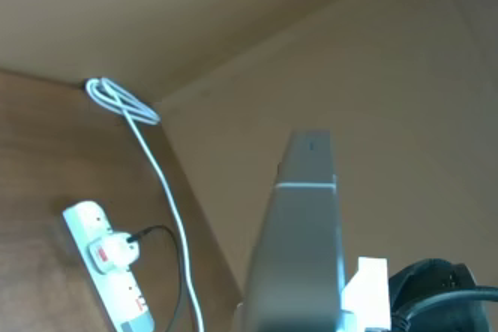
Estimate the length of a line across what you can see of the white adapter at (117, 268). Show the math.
Actual size ≈ 6.0 cm
Opposite edges: (91, 280), (134, 261)
Apparent size = √((134 − 91)² + (280 − 261)²) = 47 px
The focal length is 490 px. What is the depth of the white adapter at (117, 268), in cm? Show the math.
Depth = focal length × actual size / apparent size = 490 × 6.0 / 47 = 62.6 cm
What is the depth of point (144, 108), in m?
0.976
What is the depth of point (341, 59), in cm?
95.6
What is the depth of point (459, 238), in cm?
94.0
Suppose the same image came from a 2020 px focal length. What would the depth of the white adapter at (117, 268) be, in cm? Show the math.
Depth = focal length × actual size / apparent size = 2020 × 6.0 / 47 = 257.9 cm
